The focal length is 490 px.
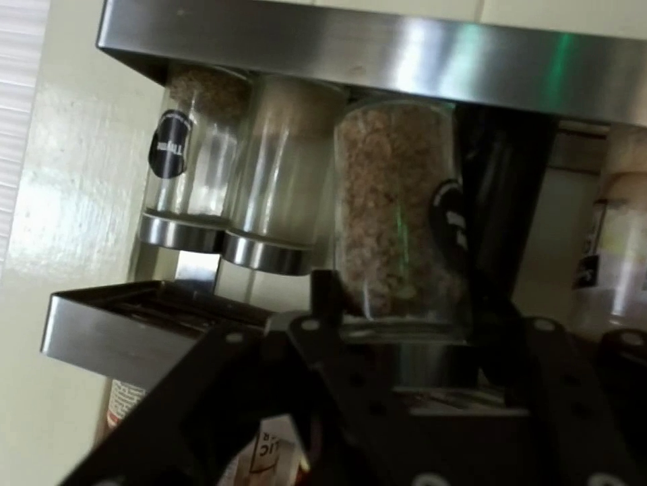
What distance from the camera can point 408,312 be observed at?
0.476 feet

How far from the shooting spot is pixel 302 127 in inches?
8.49

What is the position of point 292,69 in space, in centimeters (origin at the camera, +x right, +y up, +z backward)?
(-1.1, 6.1, -17.4)

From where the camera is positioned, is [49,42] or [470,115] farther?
[49,42]

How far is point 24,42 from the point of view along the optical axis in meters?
0.414

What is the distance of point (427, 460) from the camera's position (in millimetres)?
74

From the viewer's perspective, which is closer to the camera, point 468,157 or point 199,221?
point 468,157

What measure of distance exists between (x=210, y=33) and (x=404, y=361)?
134 millimetres

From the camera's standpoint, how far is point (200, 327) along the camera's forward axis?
0.225 meters

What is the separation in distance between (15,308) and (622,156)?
1.029 ft

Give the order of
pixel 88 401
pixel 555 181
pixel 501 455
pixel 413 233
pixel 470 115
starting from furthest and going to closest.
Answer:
pixel 88 401
pixel 555 181
pixel 470 115
pixel 413 233
pixel 501 455

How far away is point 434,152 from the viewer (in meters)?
0.162

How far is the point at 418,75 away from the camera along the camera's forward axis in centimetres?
16.4

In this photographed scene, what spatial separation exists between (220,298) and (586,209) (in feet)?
0.614

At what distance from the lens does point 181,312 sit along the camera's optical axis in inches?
9.86

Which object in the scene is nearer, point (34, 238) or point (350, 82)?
point (350, 82)

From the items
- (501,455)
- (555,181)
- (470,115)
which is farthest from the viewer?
(555,181)

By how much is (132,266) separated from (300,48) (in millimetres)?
158

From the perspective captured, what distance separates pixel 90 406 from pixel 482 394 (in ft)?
0.739

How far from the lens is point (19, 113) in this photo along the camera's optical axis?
415 mm

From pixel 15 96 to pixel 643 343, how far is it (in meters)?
0.475

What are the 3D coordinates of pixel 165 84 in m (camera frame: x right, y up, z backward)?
(-0.078, 0.078, -0.242)

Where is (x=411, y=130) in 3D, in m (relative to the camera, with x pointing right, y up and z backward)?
(0.029, 0.037, -0.164)
